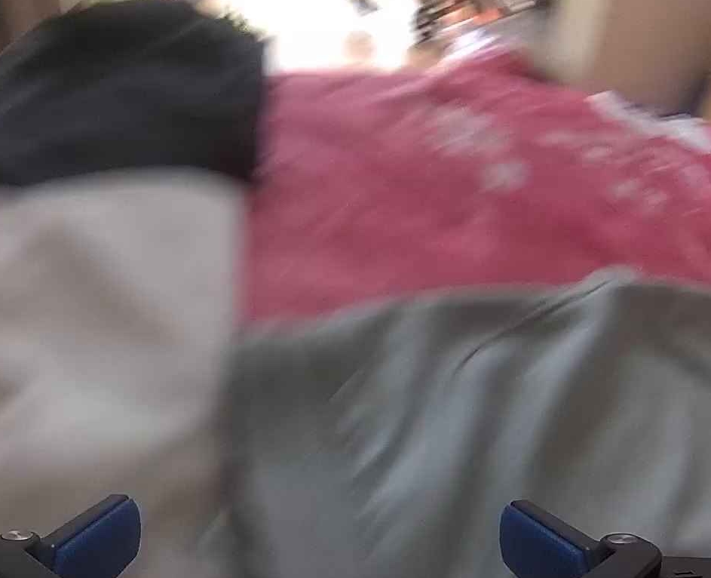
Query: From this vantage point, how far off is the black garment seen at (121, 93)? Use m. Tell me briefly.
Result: 0.418 m.
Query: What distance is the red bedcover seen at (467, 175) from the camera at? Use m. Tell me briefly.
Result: That's 0.478 m.
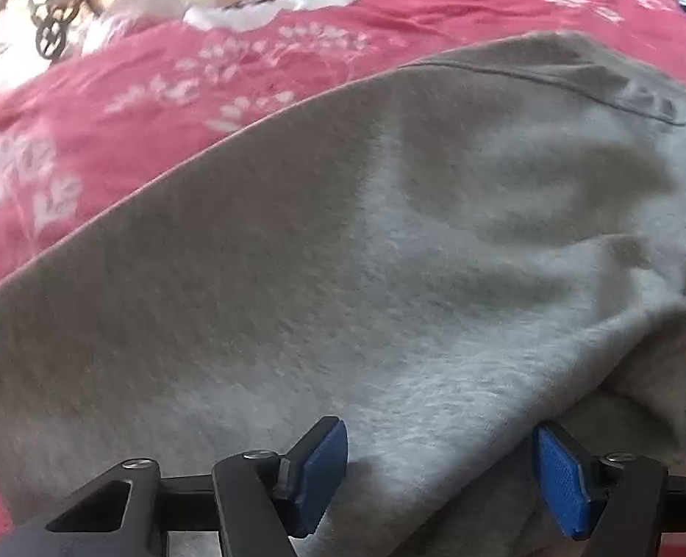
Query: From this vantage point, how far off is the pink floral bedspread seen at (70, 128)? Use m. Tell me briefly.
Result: 0.332 m.
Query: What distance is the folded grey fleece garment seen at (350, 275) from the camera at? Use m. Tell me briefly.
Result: That's 0.226 m.
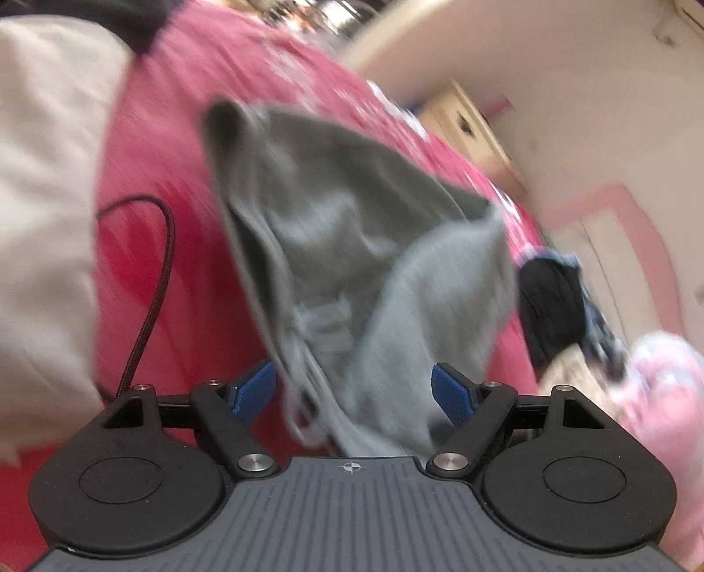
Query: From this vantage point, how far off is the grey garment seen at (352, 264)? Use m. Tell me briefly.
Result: 0.282 m.
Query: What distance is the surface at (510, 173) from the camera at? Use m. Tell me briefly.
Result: That's 1.286 m.
